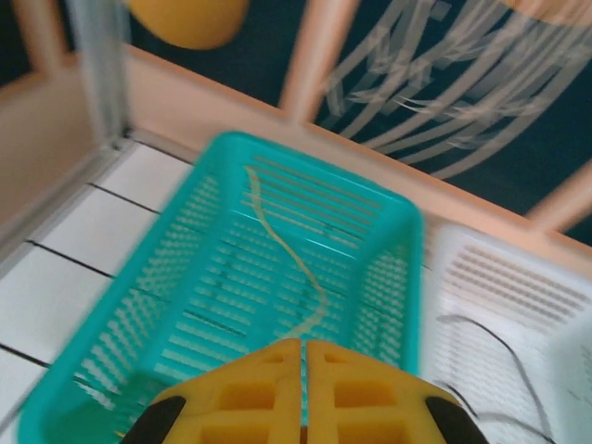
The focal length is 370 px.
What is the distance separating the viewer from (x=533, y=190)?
444mm

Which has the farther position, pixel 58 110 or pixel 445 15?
pixel 58 110

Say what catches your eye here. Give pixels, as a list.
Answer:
- yellow strand [294,256]

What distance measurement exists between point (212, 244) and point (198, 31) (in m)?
0.254

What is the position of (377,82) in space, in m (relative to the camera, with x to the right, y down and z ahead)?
(0.091, -0.156, 0.410)

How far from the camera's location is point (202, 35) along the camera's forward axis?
43.5cm

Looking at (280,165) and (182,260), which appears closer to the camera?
(182,260)

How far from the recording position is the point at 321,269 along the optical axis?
471 millimetres

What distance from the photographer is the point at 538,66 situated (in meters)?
0.352

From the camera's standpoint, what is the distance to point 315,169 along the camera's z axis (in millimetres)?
435

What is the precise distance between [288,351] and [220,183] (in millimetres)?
376

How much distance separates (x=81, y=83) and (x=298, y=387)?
1.758 ft

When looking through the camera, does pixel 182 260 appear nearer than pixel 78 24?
Yes

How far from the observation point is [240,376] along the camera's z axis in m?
0.071

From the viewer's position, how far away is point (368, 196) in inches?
17.32

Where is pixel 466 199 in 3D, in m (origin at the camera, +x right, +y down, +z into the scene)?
(0.223, -0.029, 0.480)

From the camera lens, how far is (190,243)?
0.395 metres

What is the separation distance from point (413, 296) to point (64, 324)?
342 millimetres
